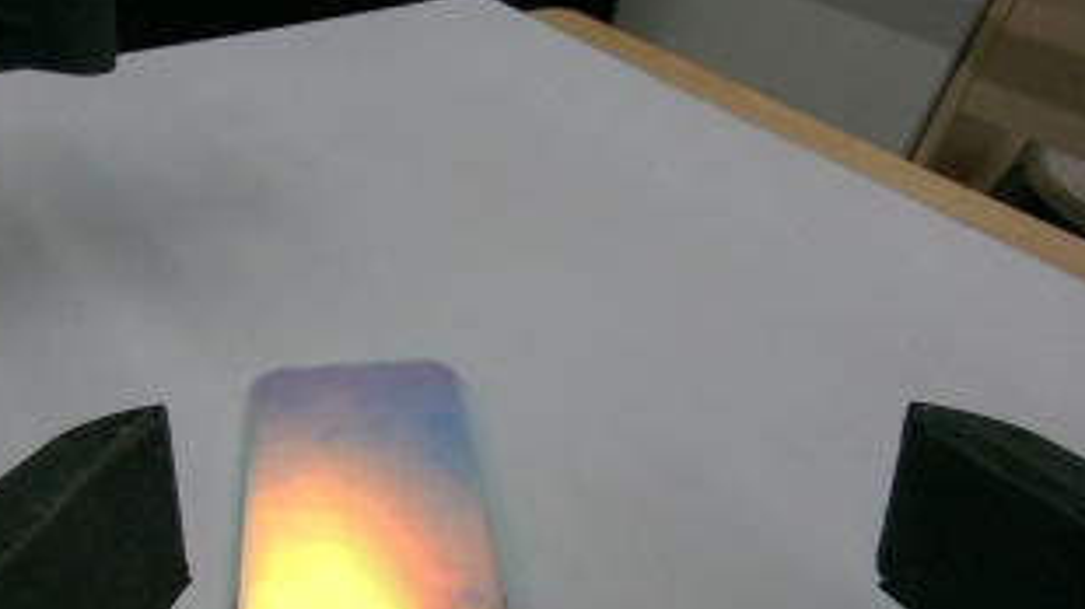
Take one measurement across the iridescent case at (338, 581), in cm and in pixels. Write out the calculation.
Real span ≈ 7.4 cm
Endpoints: (239, 581), (498, 581)
Span in pixels = 498 − 239 = 259 px
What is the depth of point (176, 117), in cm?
42.1
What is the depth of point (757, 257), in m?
0.36
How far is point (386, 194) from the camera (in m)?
0.38
